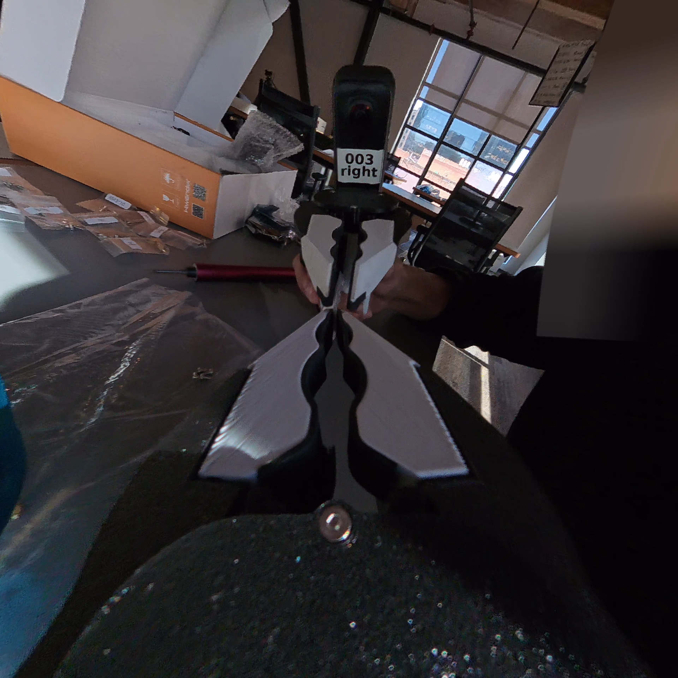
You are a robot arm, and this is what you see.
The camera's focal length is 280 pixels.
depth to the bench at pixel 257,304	31.9 centimetres
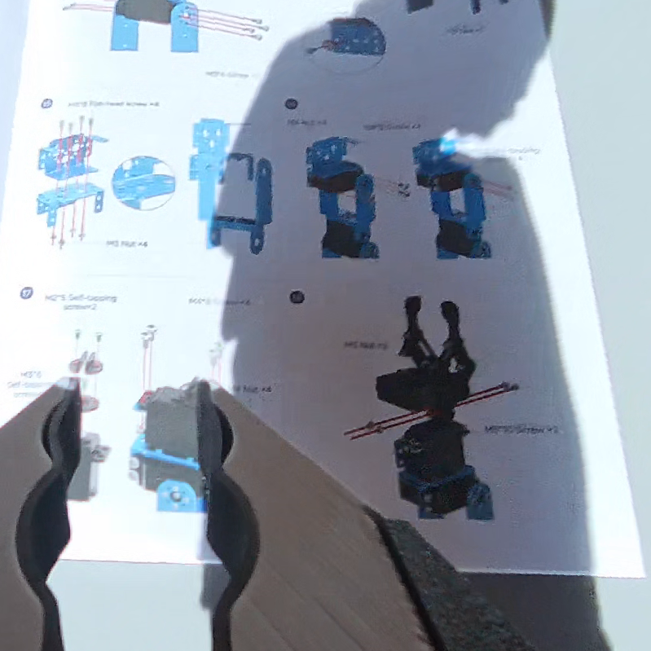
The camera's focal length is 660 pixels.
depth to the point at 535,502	22.3 centimetres
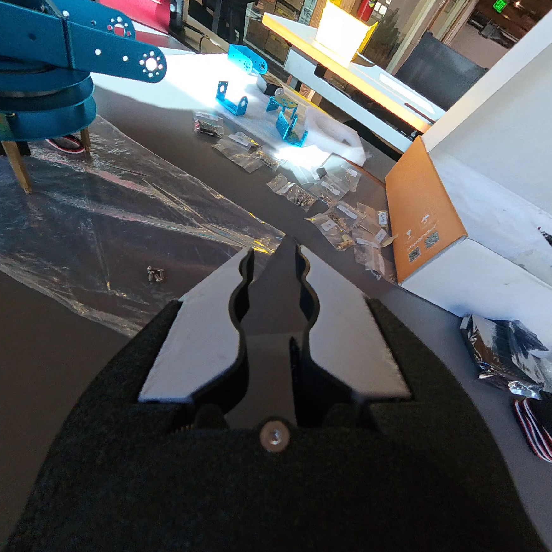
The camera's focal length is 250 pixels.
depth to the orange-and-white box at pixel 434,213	28.7 centimetres
